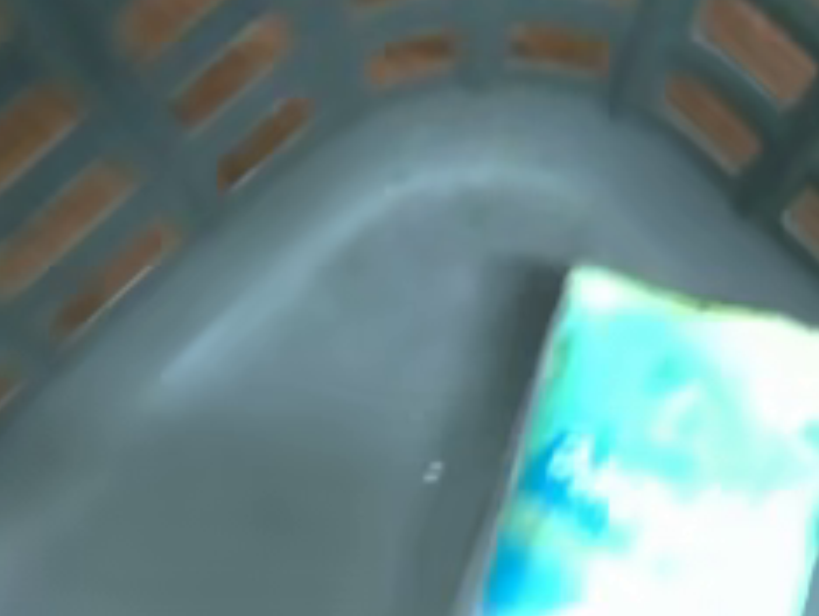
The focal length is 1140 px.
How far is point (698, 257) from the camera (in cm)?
20.5
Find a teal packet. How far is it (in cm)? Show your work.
Pixel: (701, 397)
Opposite edges: (508, 487), (809, 579)
Size in pixels = √((809 − 508)² + (579 − 487)²) = 315 px
True size ≈ 4.9 cm
Distance = focal length × true size ÷ size in pixels = 1140 × 4.9 ÷ 315 = 17.7 cm
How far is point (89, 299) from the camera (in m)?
0.184
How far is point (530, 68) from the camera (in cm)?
19.5
